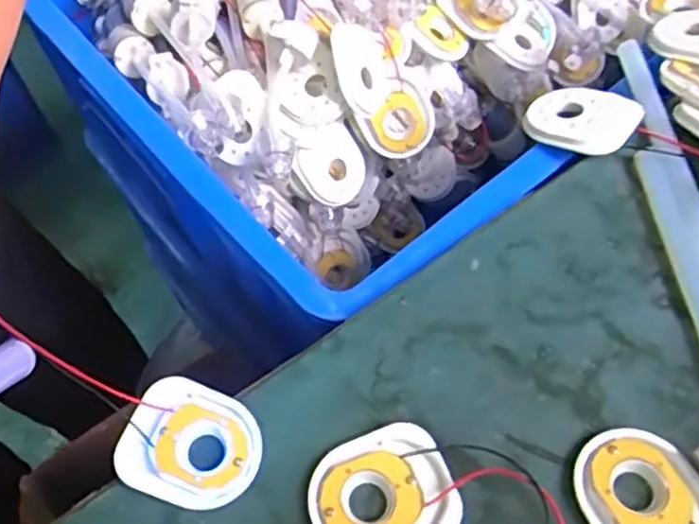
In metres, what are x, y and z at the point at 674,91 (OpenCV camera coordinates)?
(0.175, -0.092, 0.390)

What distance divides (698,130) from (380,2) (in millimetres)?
219

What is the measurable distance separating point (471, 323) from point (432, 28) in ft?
0.87

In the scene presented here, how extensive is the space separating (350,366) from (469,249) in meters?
0.09

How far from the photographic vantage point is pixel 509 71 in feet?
1.77

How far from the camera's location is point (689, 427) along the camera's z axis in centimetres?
30.6

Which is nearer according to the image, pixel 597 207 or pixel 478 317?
pixel 478 317

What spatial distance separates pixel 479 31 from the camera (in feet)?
1.66

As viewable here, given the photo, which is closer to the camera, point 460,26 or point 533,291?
point 533,291

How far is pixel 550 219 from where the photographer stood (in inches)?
14.31

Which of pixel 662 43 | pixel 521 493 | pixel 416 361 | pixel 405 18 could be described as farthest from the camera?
pixel 405 18

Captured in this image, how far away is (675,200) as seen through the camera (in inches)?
14.08

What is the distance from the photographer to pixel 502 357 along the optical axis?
323 millimetres

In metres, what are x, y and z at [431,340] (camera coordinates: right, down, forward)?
(0.038, 0.036, 0.326)

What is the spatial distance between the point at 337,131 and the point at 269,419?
225 mm

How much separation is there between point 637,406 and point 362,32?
278 millimetres

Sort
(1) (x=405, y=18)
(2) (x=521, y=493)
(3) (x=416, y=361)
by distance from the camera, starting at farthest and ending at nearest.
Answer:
(1) (x=405, y=18)
(3) (x=416, y=361)
(2) (x=521, y=493)

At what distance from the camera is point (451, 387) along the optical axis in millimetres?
314

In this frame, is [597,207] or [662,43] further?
[662,43]

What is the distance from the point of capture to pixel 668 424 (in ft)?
1.00

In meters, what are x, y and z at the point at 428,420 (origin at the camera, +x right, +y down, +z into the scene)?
(0.034, 0.069, 0.308)

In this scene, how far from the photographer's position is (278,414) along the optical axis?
1.014 feet

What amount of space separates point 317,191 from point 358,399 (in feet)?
0.64
